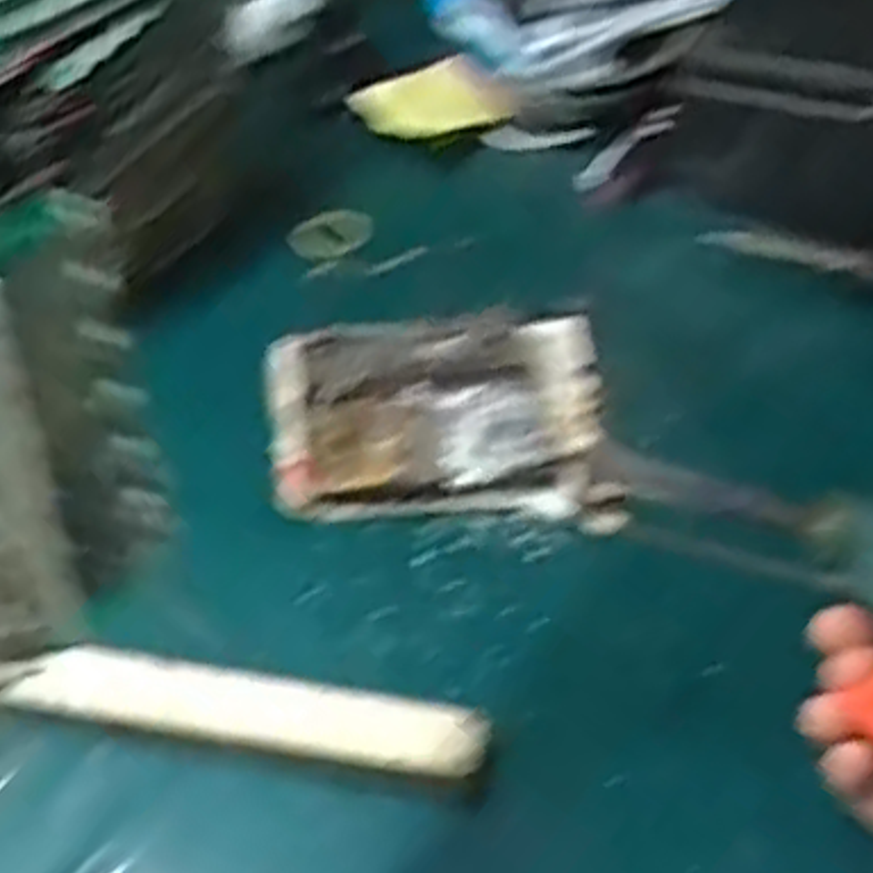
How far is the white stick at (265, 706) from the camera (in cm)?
49.6
